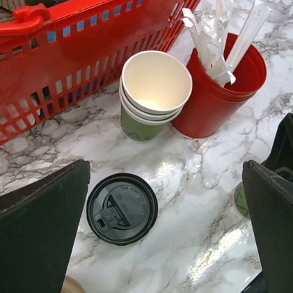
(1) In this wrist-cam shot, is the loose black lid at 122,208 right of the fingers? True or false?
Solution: False.
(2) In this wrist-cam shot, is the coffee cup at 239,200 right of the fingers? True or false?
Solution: True.
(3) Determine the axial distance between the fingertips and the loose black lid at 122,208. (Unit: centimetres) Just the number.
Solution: 7.5
